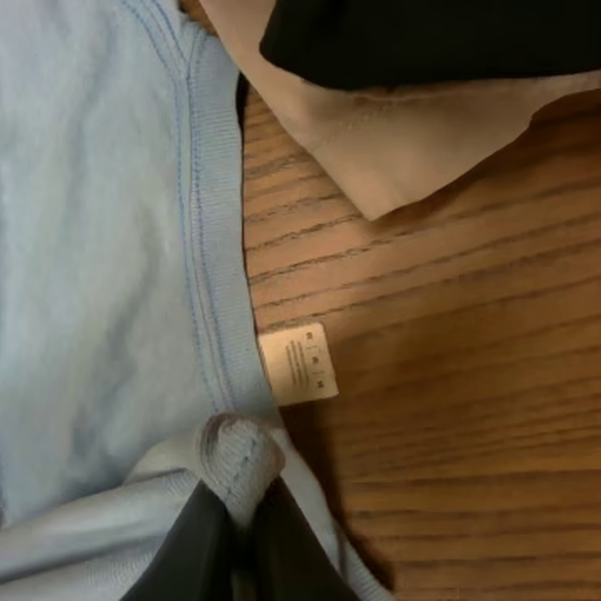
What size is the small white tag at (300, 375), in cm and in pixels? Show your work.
True size ≈ 2.6 cm
Endpoints: (290, 330), (306, 401)
Size in the image = √((306 - 290)² + (401 - 330)²) = 73 px
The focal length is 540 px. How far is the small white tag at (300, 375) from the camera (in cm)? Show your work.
Distance = focal length · true size / size in the image = 540 · 2.6 / 73 = 19.2 cm
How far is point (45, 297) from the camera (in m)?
0.215
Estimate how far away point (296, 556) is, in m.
0.062
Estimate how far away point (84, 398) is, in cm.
21.3
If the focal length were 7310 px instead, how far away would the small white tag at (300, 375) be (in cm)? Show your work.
Distance = focal length · true size / size in the image = 7310 · 2.6 / 73 = 260.4 cm
